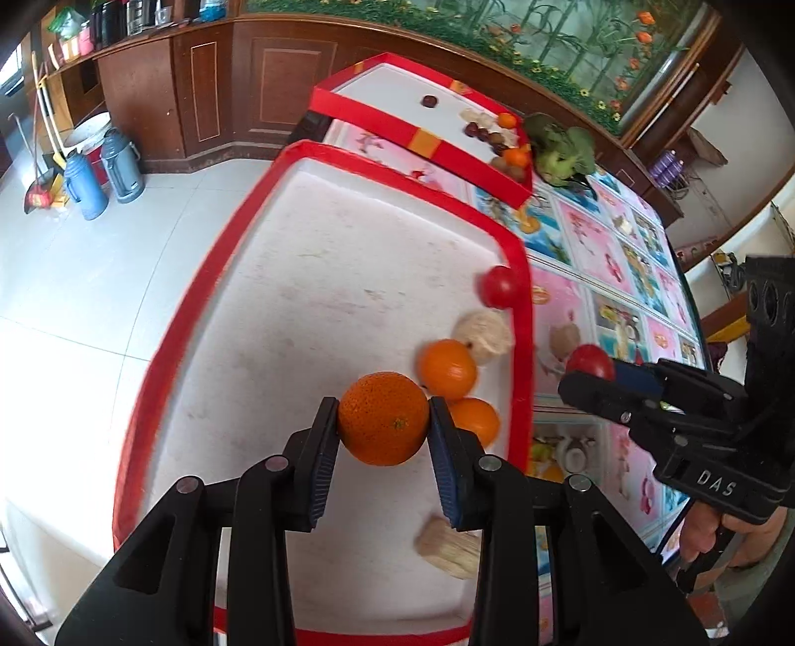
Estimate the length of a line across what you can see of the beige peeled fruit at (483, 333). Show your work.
Actual size ≈ 3.5 cm
Edges: (471, 310), (496, 359)
Size in the image = √((496 − 471)² + (359 − 310)²) = 55 px
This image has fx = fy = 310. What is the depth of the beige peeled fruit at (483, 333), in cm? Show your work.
Distance from the camera = focal length × actual size / size in the image = 310 × 3.5 / 55 = 19.7 cm
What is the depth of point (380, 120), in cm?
26.0
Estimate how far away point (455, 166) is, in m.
0.284
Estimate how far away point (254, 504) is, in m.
0.061
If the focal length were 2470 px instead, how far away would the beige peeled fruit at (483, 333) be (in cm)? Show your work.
Distance from the camera = focal length × actual size / size in the image = 2470 × 3.5 / 55 = 157.2 cm
